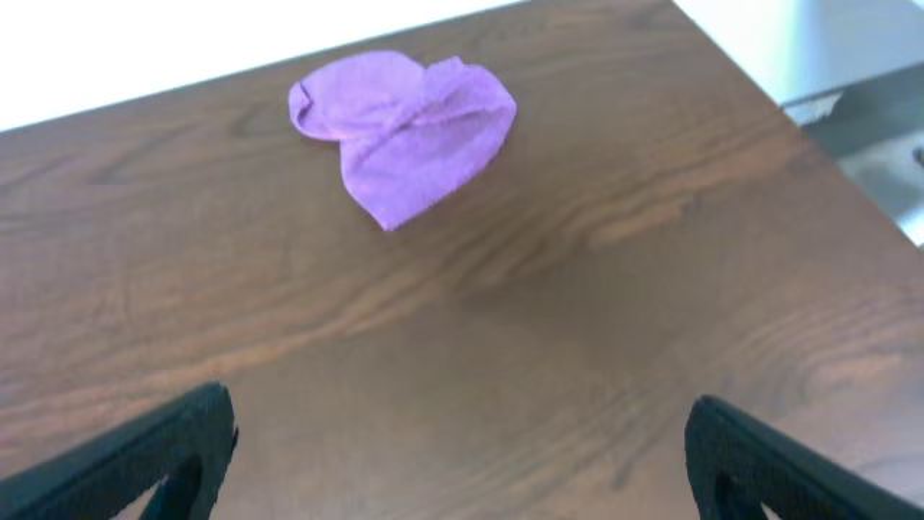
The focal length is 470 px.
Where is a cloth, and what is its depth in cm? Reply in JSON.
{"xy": [419, 120], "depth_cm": 46.9}
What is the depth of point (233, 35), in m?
0.51
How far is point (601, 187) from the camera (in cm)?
45.0
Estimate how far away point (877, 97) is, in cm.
123.4
